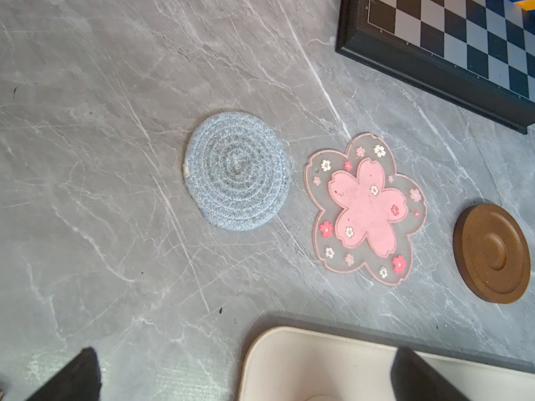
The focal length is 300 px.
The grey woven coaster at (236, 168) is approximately 102 mm in width.
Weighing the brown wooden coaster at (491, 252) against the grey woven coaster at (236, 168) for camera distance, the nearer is the grey woven coaster.
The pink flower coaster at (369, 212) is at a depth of 323 mm.
